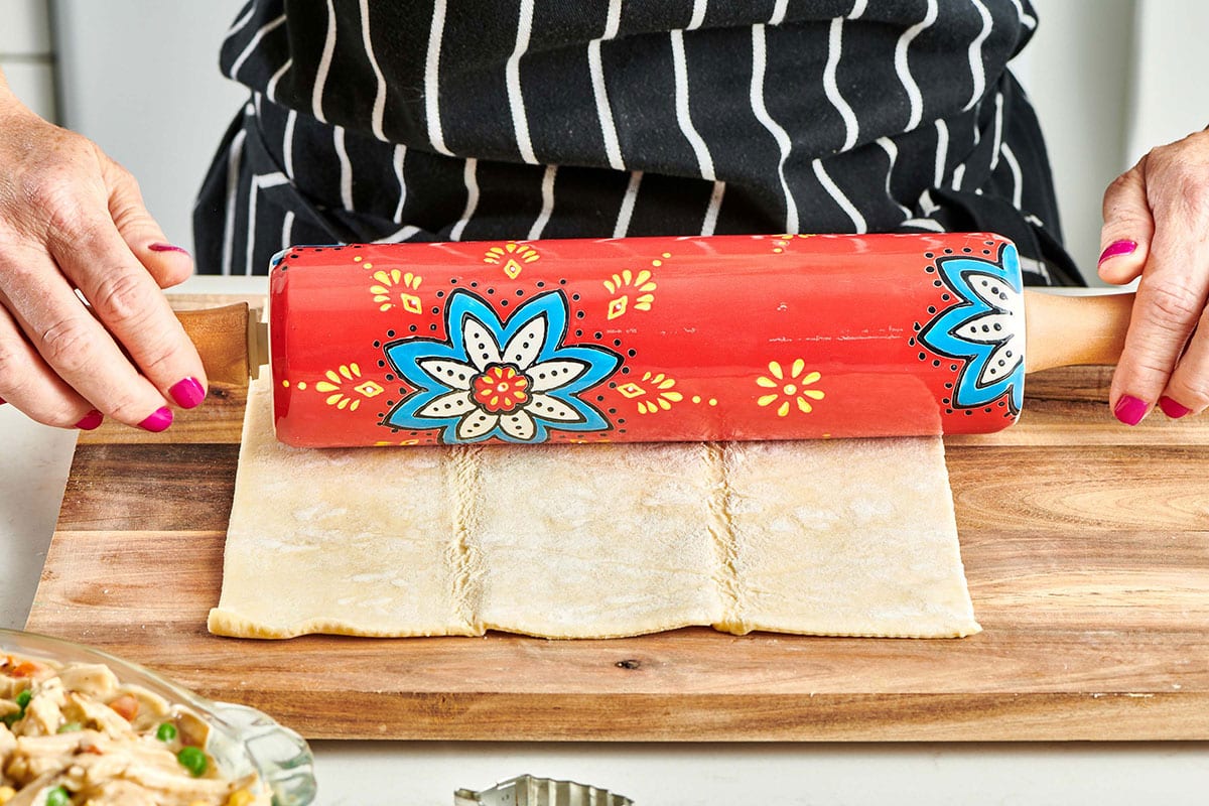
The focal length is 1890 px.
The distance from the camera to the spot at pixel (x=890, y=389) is 25.4 inches.
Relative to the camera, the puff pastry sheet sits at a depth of 24.3 inches.
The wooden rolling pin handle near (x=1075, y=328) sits 26.1 inches from the camera.
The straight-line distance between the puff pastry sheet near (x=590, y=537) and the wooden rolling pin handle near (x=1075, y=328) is 7.4 inches.
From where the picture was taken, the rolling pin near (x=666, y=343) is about 25.0 inches away.
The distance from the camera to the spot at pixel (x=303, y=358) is 24.8 inches.
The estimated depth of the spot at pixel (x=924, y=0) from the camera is 28.1 inches.
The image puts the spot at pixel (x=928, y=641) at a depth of 23.2 inches.
